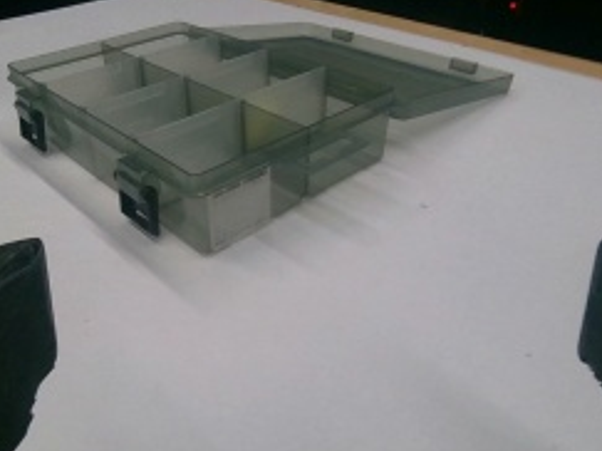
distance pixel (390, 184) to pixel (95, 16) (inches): 17.2
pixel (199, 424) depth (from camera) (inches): 6.6
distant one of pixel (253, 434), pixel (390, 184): pixel (390, 184)
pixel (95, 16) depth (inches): 22.1
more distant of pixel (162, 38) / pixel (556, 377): pixel (162, 38)
